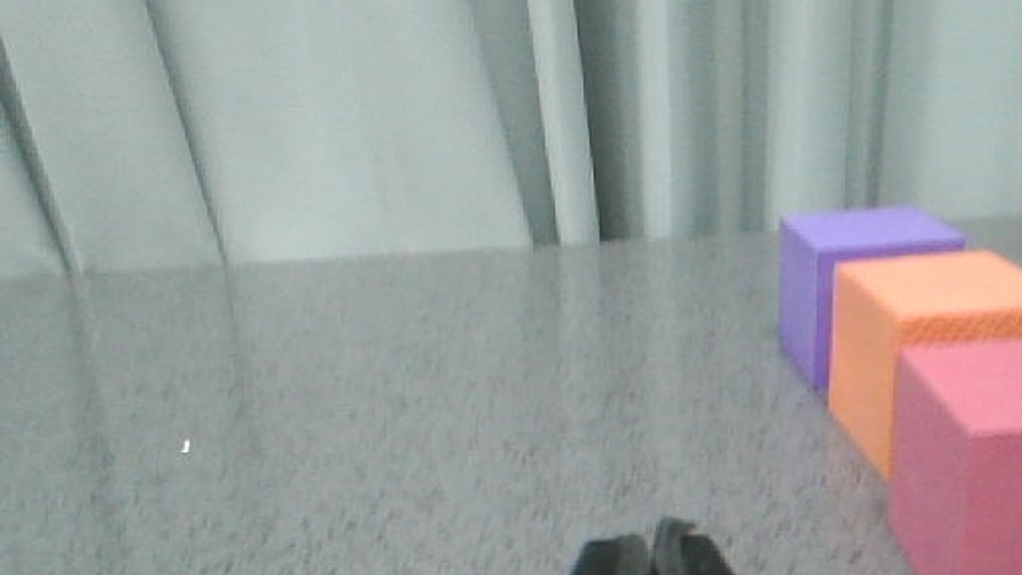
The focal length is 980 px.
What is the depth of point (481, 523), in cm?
32.2
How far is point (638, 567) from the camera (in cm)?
10.6
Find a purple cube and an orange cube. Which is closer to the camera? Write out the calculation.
Purple cube: pixel (815, 242), depth ≈ 40.2 cm
Orange cube: pixel (958, 296), depth ≈ 32.6 cm
Depths: 32.6 < 40.2
Answer: orange cube
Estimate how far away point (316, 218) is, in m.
0.65
